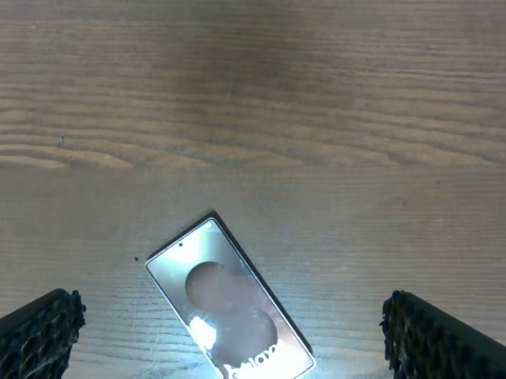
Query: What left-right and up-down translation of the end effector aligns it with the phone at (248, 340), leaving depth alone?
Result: 0.5 in right; 7.2 in down
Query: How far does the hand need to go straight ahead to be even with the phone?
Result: 5.7 in
